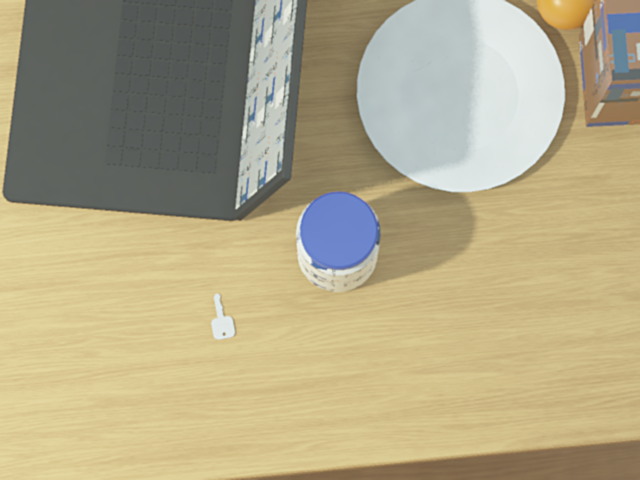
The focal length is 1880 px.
The range from the camera to the point at (298, 149) is 1.91 m.
The actual distance between the point at (495, 93) and the plate at (460, 92) is close to 0.04 m.
The estimated depth of the plate at (460, 92) from the camera is 1.92 m.
Relative to the camera, the jar at (338, 241) sits at a depth of 1.76 m.
The vector from the point at (622, 156) to the jar at (338, 241) has a length of 0.33 m.
